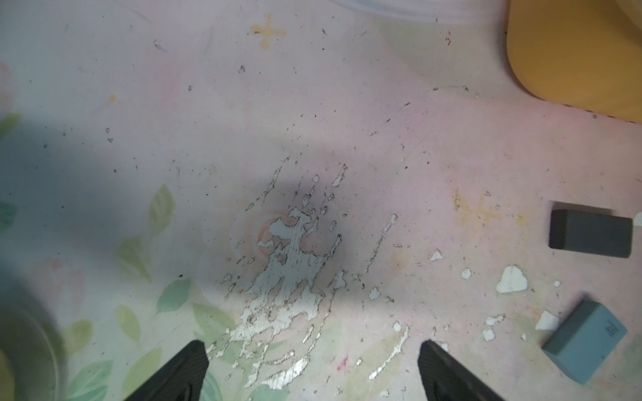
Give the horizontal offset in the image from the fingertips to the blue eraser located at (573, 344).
Right: 162 millimetres

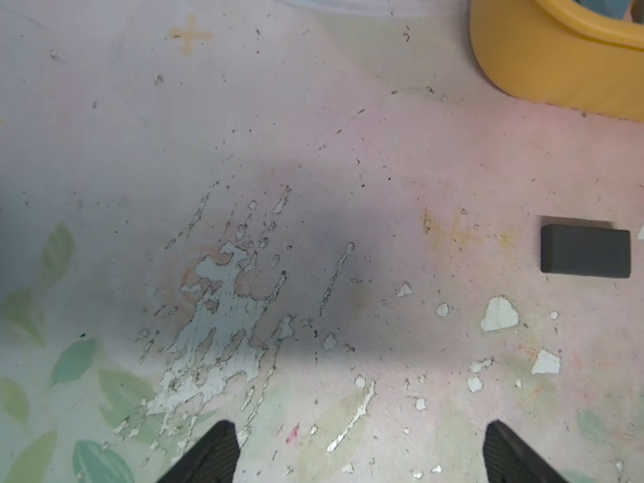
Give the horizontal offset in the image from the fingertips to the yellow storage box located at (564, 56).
Right: 87 millimetres

